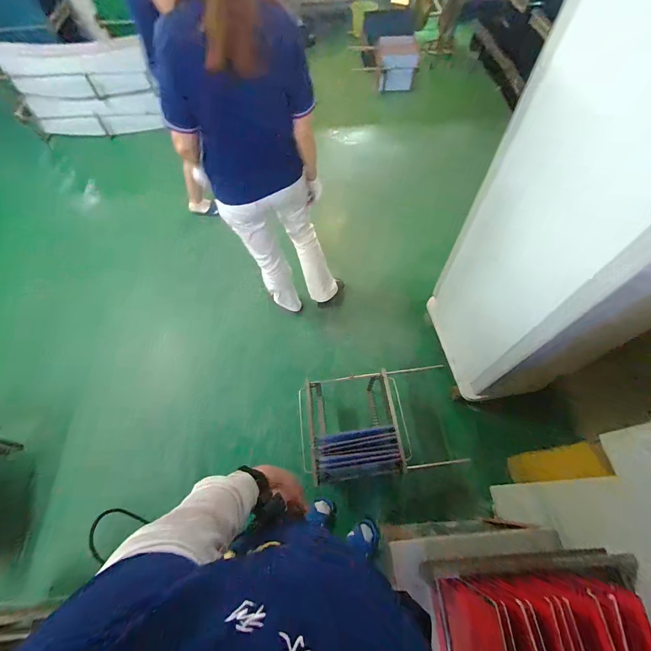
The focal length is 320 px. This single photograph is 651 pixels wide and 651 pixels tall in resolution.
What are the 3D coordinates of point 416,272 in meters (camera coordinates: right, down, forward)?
(0.531, -0.308, 1.844)

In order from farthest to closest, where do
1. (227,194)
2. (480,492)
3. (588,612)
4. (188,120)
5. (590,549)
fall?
(480,492), (227,194), (188,120), (590,549), (588,612)

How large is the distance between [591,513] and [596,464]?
313 mm

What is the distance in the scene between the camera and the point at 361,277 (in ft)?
6.20

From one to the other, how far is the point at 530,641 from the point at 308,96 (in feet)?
4.50

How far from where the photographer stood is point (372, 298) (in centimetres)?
188.1

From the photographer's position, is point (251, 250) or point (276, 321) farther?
point (276, 321)

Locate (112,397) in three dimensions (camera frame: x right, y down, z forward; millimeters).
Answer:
(-1160, 393, 1720)

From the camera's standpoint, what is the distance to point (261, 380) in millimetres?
1740

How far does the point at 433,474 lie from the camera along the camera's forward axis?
55.05 inches

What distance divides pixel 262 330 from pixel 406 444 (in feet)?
3.22

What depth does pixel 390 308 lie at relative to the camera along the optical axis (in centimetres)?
185.9

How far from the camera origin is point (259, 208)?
4.021ft

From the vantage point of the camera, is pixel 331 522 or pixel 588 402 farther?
pixel 331 522

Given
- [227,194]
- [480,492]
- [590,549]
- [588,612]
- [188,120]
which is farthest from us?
[480,492]

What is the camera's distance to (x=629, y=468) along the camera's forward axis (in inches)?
27.60

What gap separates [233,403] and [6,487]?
3.319ft

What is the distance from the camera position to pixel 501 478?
55.40 inches

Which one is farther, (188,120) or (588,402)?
(588,402)

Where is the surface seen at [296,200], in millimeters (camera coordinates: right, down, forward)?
(-121, -520, 1313)

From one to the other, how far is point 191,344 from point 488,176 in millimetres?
1658

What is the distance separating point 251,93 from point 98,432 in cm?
172.8

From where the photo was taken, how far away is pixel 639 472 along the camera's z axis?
0.68 m
